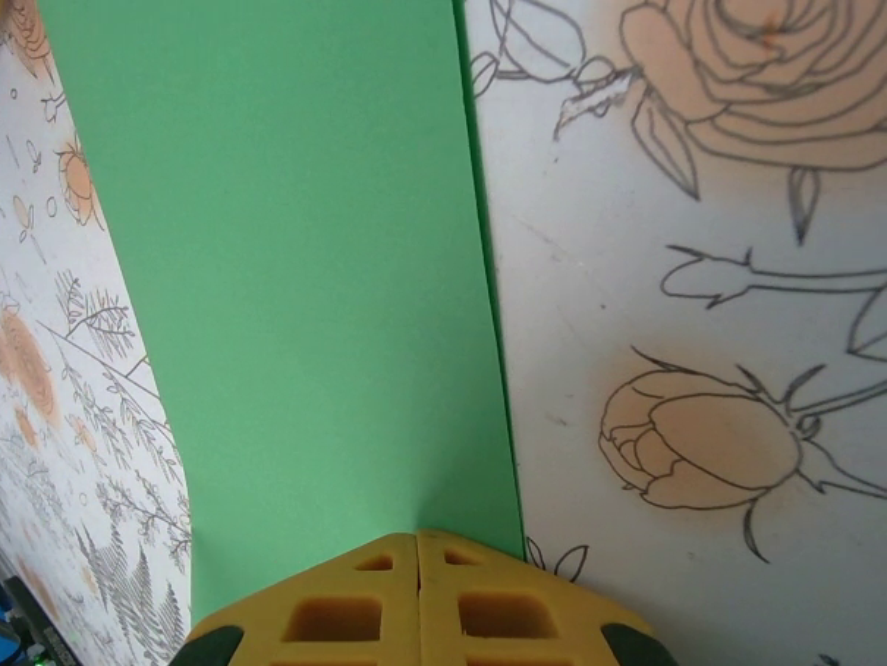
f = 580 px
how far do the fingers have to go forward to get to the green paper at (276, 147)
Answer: About 1.8 cm along the axis.
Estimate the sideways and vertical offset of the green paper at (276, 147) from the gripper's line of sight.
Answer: The offset is 2.1 cm to the left and 6.2 cm up.
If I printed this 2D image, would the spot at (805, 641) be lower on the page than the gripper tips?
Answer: Yes.
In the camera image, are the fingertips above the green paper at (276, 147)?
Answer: No.
